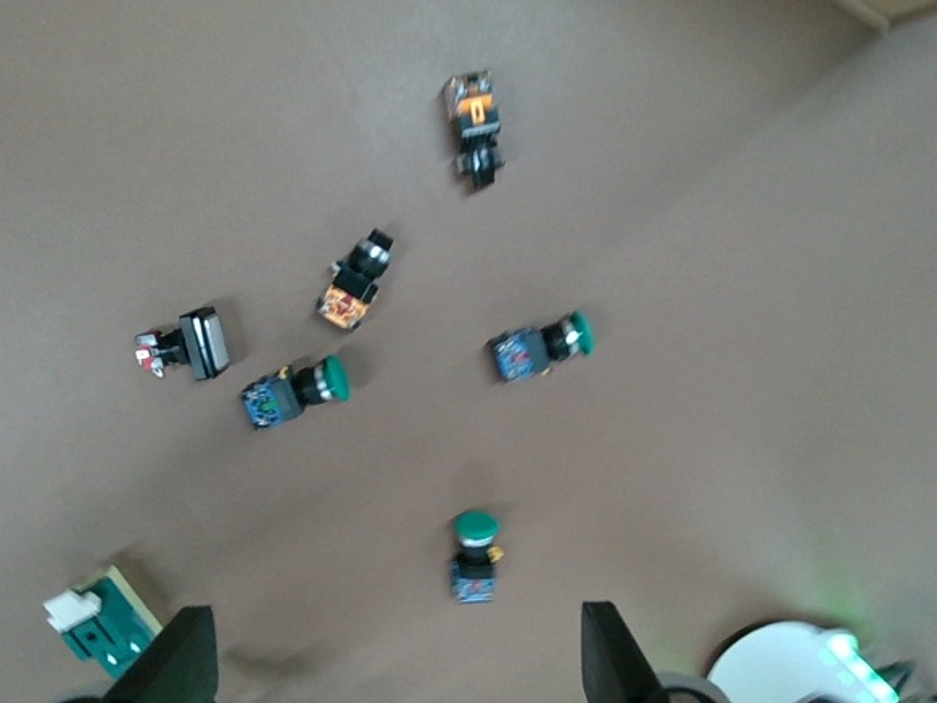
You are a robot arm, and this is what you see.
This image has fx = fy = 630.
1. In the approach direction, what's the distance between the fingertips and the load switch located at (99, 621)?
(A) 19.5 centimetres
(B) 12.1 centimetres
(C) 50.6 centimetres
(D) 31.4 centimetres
D
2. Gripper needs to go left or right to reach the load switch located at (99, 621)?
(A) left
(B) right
A
